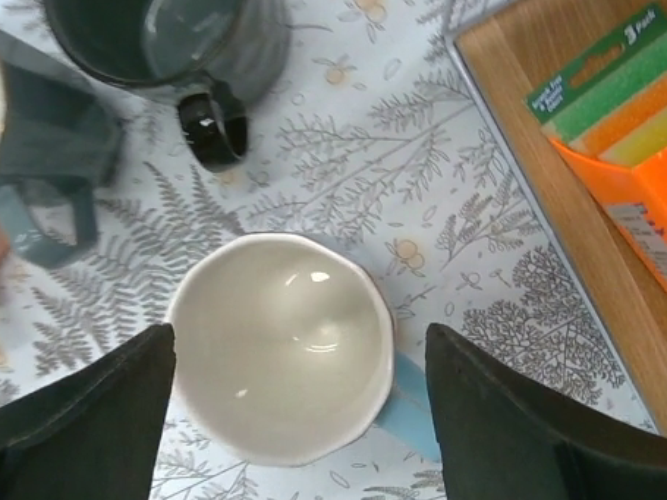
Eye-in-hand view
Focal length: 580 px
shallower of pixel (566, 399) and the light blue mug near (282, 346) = pixel (566, 399)
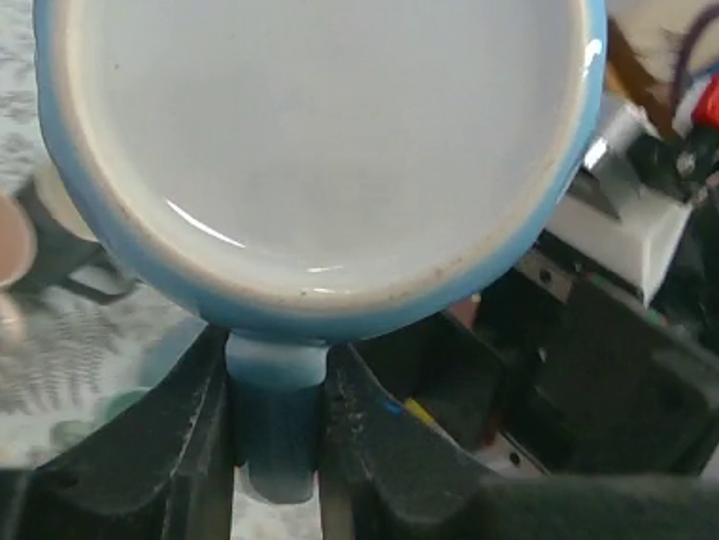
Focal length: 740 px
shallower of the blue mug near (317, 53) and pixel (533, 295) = the blue mug near (317, 53)
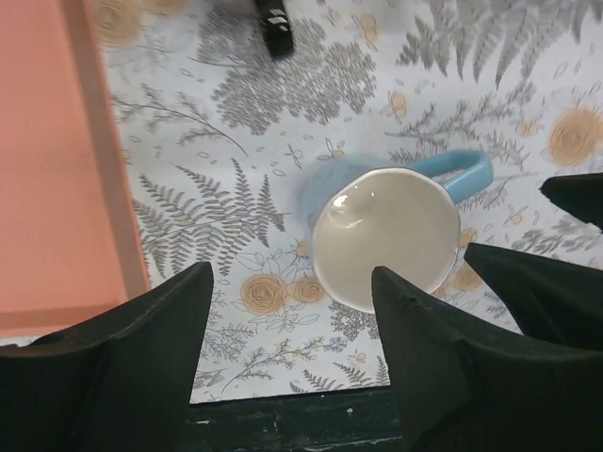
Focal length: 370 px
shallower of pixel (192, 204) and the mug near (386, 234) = the mug near (386, 234)
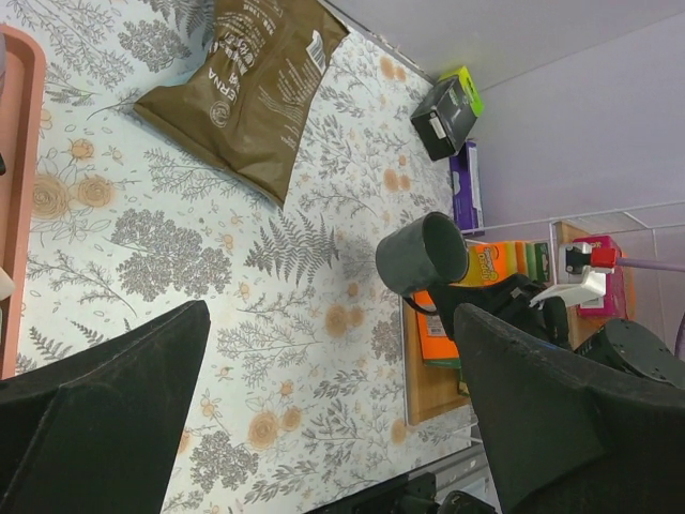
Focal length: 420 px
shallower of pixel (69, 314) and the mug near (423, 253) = pixel (69, 314)
